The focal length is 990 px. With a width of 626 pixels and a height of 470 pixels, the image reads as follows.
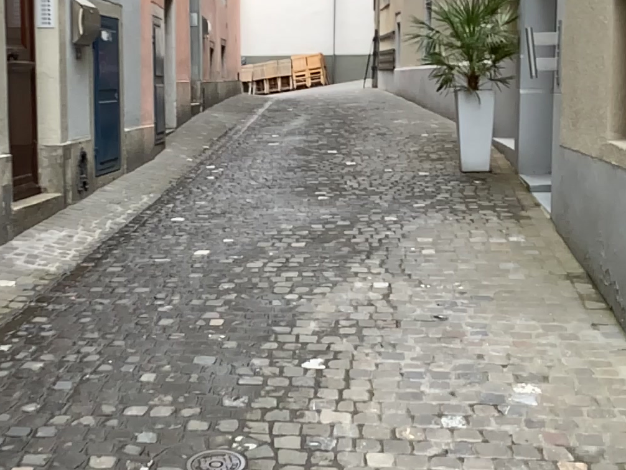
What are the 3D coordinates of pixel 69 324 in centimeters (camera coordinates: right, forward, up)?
(-113, 452, -41)

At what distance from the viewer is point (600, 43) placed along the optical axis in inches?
185

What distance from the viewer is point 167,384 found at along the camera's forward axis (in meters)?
3.78

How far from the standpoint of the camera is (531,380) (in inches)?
151

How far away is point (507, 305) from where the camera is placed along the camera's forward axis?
4.71m

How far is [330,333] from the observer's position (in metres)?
4.35

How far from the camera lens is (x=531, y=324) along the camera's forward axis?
14.6ft

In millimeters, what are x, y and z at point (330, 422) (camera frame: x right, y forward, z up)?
(57, 3455, -643)

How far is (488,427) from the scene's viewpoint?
3.43 m

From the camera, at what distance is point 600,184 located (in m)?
4.64

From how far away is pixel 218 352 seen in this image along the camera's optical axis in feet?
13.6
